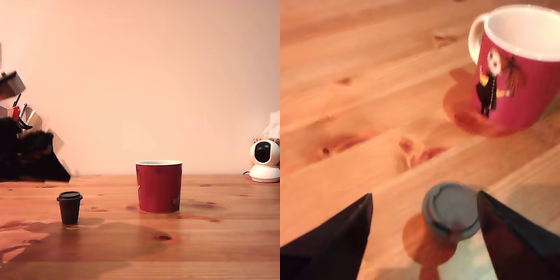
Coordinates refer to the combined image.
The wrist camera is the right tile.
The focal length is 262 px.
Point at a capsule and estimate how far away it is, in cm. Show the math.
Location: (452, 210)
Edges: (448, 182), (452, 240)
Size in pixels = sqrt((452 - 448)^2 + (240 - 182)^2) = 58 px
True size ≈ 3.4 cm
Distance from the camera = focal length * true size / size in pixels = 262 * 3.4 / 58 = 15.4 cm
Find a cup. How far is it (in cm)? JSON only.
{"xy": [528, 64], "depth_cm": 19.4}
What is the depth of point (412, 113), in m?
0.262
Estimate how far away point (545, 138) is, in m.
0.247
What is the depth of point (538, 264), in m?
0.073
